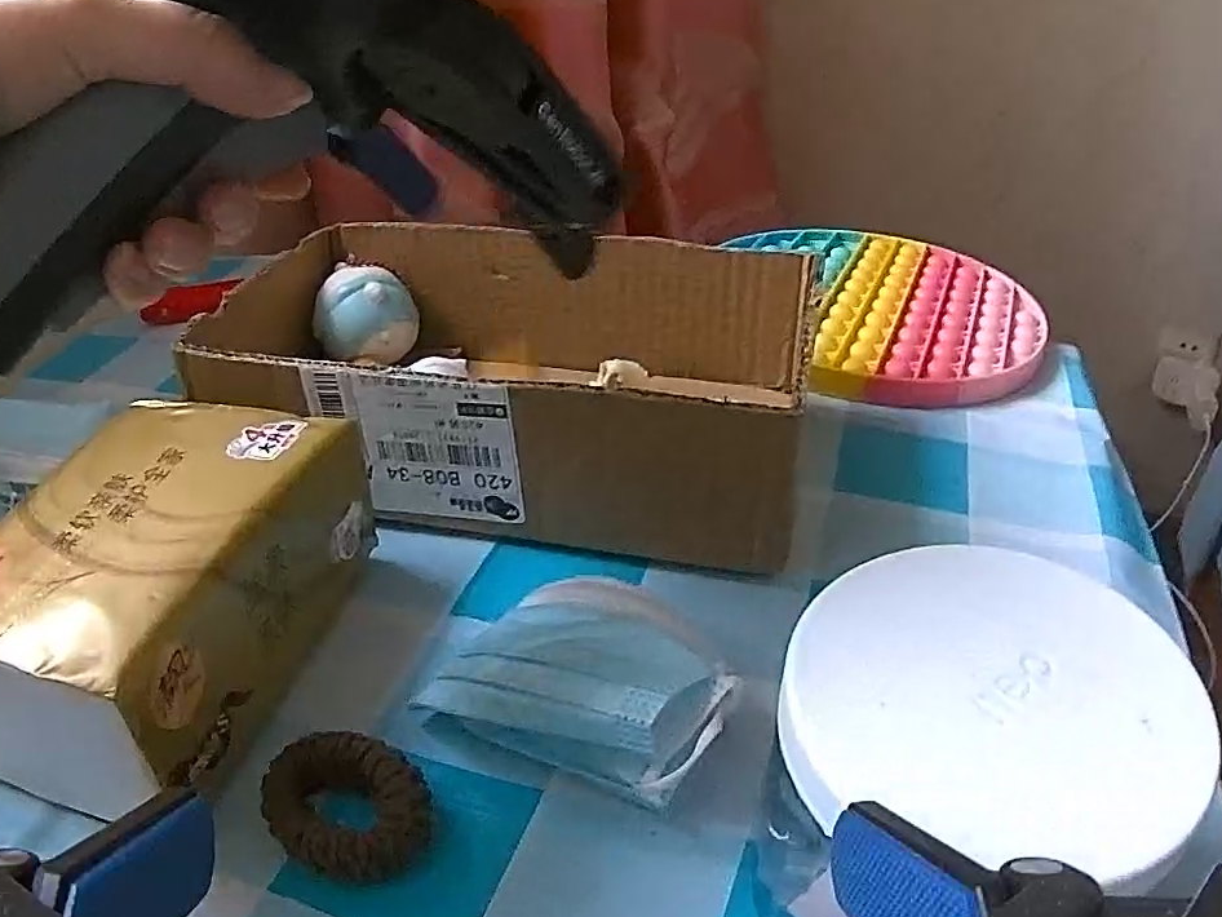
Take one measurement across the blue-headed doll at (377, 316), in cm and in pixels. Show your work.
Actual size ≈ 4.7 cm
Opposite edges: (314, 311), (420, 320)
Size in pixels = √((420 − 314)² + (320 − 311)²) = 106 px
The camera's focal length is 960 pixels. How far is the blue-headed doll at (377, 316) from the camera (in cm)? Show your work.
Depth = focal length × actual size ÷ size in pixels = 960 × 4.7 ÷ 106 = 42.6 cm
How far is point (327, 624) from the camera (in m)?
0.31
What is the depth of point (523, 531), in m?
0.34
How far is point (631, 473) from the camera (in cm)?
30.9
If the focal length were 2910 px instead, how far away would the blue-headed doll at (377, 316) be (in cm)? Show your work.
Depth = focal length × actual size ÷ size in pixels = 2910 × 4.7 ÷ 106 = 129.0 cm
